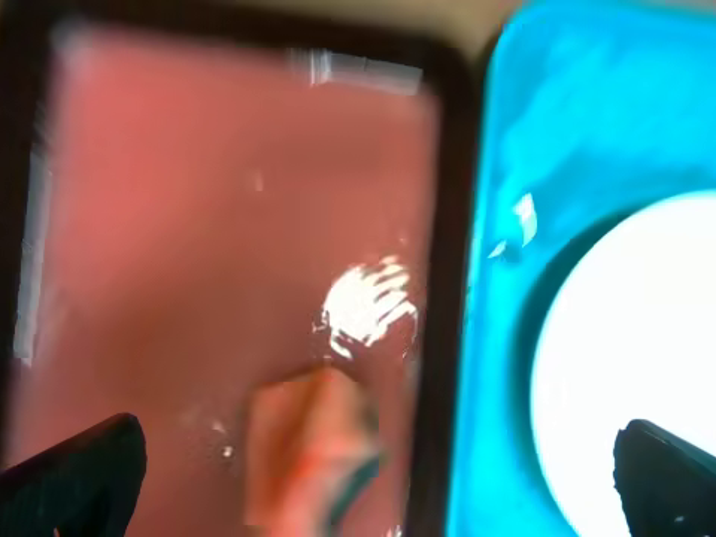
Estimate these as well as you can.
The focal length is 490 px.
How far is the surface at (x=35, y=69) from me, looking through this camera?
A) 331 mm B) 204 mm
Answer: B)
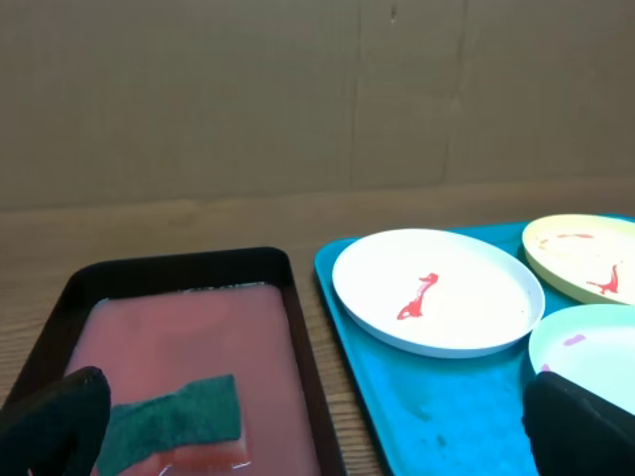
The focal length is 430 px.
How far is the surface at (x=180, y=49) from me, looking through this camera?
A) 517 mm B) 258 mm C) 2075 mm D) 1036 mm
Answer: A)
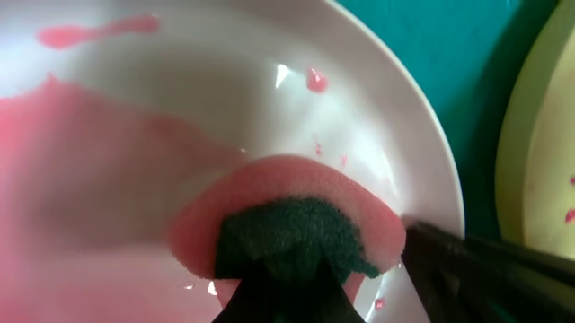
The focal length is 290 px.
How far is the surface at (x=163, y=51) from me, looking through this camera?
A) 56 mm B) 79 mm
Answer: B)
